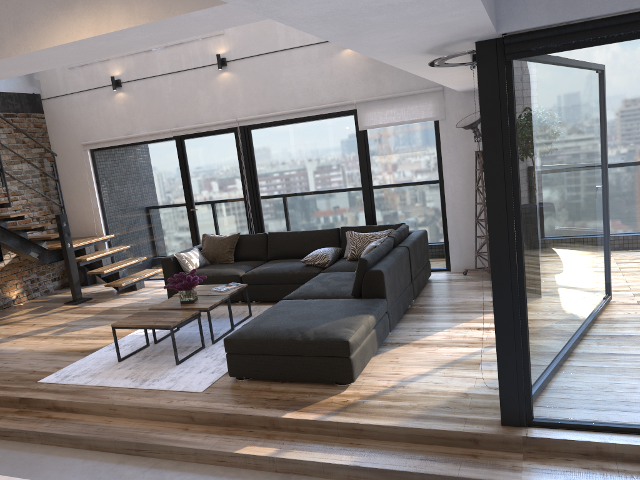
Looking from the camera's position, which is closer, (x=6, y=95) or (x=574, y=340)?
(x=574, y=340)

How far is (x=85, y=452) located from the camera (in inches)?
149

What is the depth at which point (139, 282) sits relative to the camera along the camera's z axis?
308 inches

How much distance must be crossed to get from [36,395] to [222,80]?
14.7 ft

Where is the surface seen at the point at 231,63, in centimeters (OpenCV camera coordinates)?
(-113, -237, 711)

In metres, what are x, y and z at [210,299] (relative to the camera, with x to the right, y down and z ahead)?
(-1.04, 0.49, 5.26)

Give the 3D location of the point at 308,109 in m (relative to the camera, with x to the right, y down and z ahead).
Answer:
(-0.14, -1.71, 6.81)

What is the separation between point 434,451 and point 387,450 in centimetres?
26

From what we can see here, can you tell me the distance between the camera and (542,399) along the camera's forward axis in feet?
9.88

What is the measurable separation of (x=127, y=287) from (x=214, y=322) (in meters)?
2.74

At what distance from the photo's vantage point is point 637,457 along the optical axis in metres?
2.77

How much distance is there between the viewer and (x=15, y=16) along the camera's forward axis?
2530mm

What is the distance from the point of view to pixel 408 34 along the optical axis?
2324 mm

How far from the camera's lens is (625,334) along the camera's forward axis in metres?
2.79

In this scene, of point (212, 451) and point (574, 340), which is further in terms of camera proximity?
point (212, 451)

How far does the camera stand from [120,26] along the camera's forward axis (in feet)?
7.68

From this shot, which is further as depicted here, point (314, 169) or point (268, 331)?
point (314, 169)

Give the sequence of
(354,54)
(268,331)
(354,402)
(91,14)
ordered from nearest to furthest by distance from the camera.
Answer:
(91,14), (354,402), (268,331), (354,54)

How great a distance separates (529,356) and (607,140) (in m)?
1.17

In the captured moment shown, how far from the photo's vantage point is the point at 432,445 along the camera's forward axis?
3158mm

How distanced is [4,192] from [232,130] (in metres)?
3.35

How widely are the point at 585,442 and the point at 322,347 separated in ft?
5.53

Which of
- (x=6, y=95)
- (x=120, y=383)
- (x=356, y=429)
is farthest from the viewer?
(x=6, y=95)
